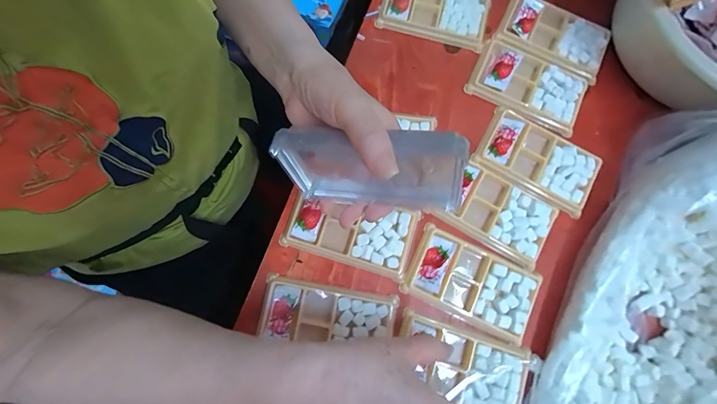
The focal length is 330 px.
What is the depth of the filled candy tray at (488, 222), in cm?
36.5
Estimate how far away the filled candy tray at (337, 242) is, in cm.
35.2
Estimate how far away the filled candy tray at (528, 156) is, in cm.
37.8
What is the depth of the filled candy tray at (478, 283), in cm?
34.7
